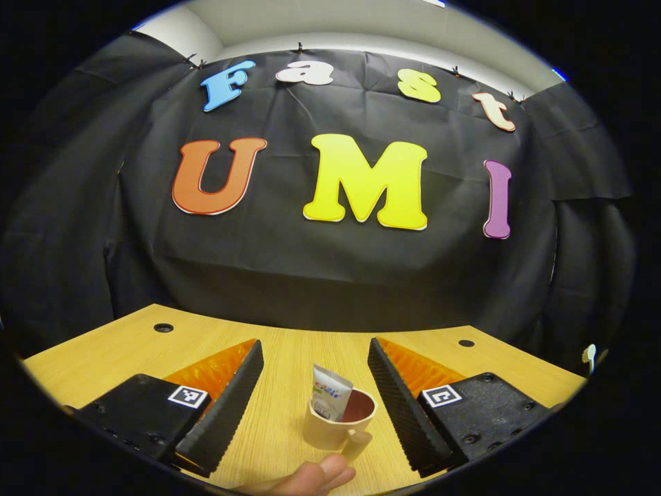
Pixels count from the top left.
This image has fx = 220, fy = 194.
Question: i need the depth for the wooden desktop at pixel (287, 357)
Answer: Roughly 39.1 cm.

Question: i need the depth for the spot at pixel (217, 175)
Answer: Roughly 52.9 cm.

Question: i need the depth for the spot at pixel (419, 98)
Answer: Roughly 59.3 cm.

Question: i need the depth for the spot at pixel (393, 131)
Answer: Roughly 57.0 cm.

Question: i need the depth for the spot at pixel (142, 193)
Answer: Roughly 46.8 cm.

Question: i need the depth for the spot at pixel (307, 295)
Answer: Roughly 54.4 cm.

